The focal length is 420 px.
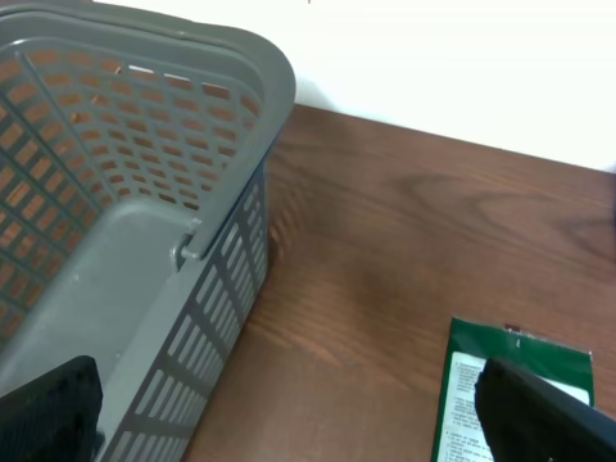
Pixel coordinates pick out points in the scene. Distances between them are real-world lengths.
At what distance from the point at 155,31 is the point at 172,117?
0.274 feet

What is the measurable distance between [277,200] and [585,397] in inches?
15.78

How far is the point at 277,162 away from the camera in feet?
1.950

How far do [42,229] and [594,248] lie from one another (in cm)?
63.1

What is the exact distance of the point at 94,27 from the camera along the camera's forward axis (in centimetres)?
31.3

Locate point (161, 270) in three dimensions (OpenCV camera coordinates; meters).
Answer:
(-0.174, 0.046, 0.484)

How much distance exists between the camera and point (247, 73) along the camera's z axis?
293 millimetres

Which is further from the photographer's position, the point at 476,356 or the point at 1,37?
the point at 476,356

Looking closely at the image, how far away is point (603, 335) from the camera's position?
1.500 feet

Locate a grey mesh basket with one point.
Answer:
(104, 193)

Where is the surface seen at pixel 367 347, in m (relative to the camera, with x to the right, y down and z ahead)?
(0.065, 0.127, 0.459)

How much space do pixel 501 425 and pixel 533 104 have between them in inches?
20.92

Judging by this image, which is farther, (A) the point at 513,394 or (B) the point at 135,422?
(B) the point at 135,422

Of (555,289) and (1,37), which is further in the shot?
(555,289)

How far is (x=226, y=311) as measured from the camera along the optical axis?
339mm

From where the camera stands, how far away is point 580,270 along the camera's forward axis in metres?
0.496

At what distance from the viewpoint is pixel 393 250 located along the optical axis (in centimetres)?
51.8

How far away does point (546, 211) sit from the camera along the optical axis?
538 mm
